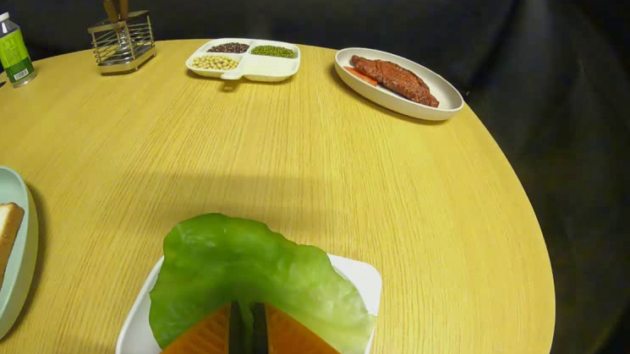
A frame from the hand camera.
What depth does the camera see the white tray @ (367, 280) at, in centimeters?
17.7 centimeters
the depth at the spot at (363, 99), in centimeters?
36.5 centimeters
At what distance from the camera does the spot at (410, 220) appear, in centimeters?
22.9 centimeters
How far away from the viewer does the spot at (139, 319) sit, in centimeters?
12.5 centimeters
What depth does the camera see the spot at (150, 343) at, in centimeters?
11.7 centimeters
